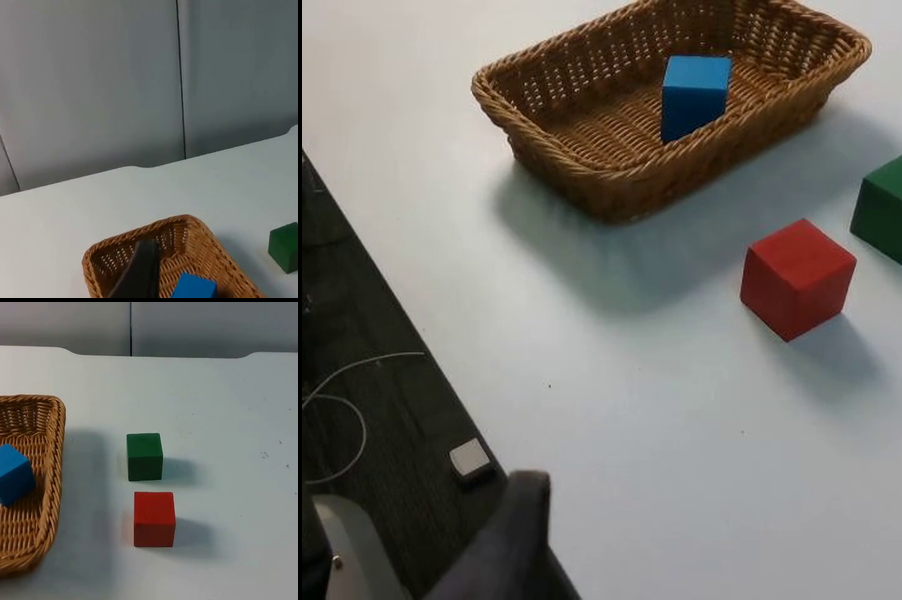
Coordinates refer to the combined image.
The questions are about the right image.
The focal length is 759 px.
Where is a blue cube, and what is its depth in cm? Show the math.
Position in the image: (694, 94)
Edge pixels: (661, 97), (725, 100)
Size in the image = √((725 - 661)² + (100 - 97)²) = 64 px
True size ≈ 5.0 cm
Depth = focal length · true size / size in the image = 759 · 5.0 / 64 = 59.3 cm
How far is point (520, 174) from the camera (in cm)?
63.7
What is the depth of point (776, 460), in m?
0.438
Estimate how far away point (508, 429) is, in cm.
46.2
